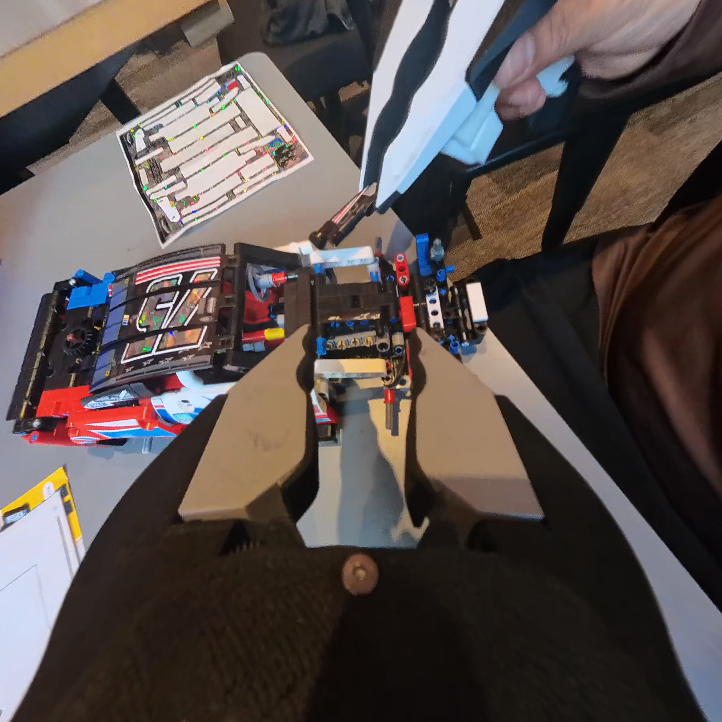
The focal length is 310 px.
In camera coordinates, the spot at pixel <515, 144> has a depth of 10.2 inches.
In camera coordinates, the spot at pixel <599, 554> has a depth of 2.2 inches.
In camera coordinates, the spot at pixel <578, 99> has a depth of 9.1 inches.
